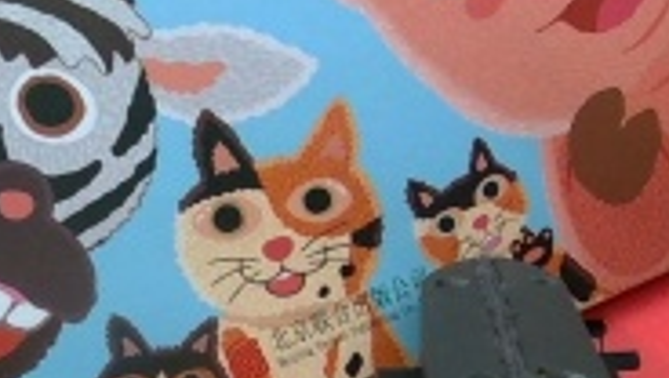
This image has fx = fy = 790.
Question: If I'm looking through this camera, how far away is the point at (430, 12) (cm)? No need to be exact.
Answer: Depth: 10 cm.

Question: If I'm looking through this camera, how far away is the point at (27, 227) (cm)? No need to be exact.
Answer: Depth: 9 cm.

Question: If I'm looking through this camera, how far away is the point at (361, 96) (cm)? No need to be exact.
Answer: Depth: 10 cm.

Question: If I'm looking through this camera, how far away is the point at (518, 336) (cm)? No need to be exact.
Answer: Depth: 8 cm.

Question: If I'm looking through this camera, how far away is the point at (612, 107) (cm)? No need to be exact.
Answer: Depth: 10 cm.

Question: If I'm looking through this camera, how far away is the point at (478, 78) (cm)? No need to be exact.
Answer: Depth: 10 cm.

